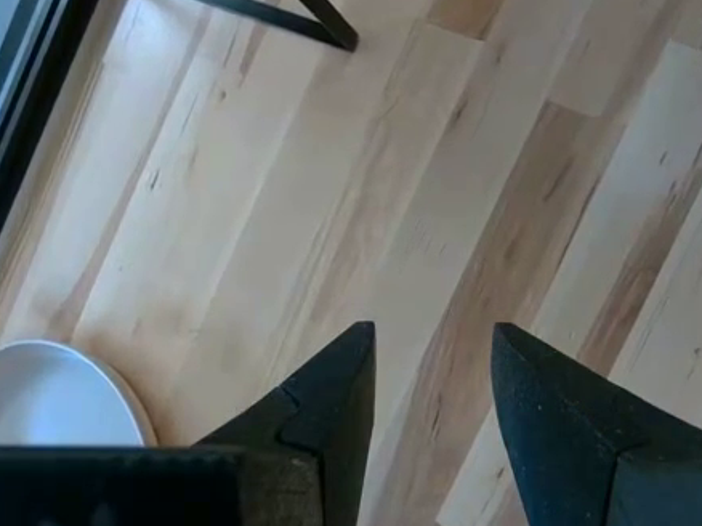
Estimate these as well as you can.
(1) What is the depth gap between the gripper fingertips and the plate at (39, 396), along the approach direction only? Tell me briefly.
Solution: Around 0.205 m forward.
(2) Is the plate left or right of the robot hand? Answer in a sentence.
Solution: That's left.
